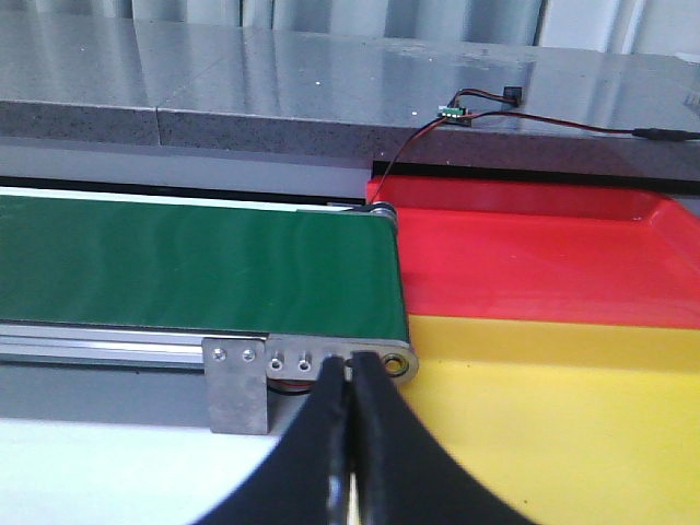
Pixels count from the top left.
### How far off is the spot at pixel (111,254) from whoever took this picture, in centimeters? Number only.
34.7

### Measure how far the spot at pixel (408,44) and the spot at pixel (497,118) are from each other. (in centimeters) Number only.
49.4

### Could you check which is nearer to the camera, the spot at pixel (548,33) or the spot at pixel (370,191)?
spot at pixel (370,191)

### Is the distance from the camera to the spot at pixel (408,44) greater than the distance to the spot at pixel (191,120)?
Yes

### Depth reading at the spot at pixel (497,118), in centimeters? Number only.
57.3

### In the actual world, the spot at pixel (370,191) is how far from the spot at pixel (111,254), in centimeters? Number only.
28.4

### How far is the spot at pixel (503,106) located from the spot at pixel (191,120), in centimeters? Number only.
34.7

